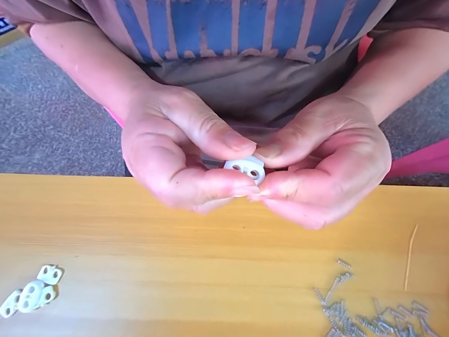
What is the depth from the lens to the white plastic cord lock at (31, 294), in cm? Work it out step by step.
Edges: (37, 279), (23, 312)
Real size across the view ≈ 2.9 cm
Apparent size = √((37 − 23)² + (312 − 279)²) = 36 px
Focal length ≈ 200 px
Distance = focal length × real size / apparent size = 200 × 2.9 / 36 = 16.1 cm
